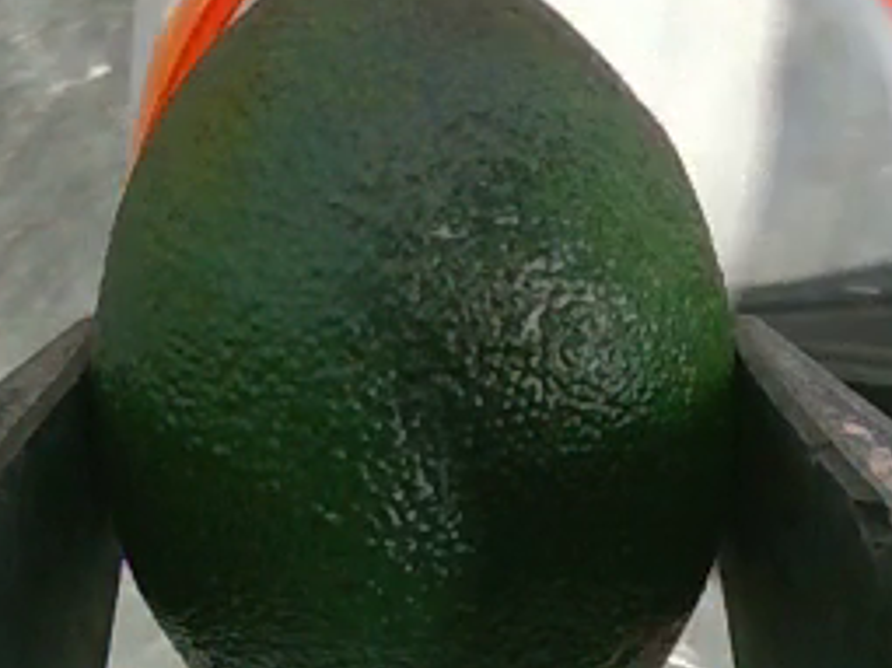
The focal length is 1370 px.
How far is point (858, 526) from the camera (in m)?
0.094
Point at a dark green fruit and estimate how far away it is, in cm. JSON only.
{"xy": [414, 334], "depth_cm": 10.4}
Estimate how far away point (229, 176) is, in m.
0.110
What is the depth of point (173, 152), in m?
0.115
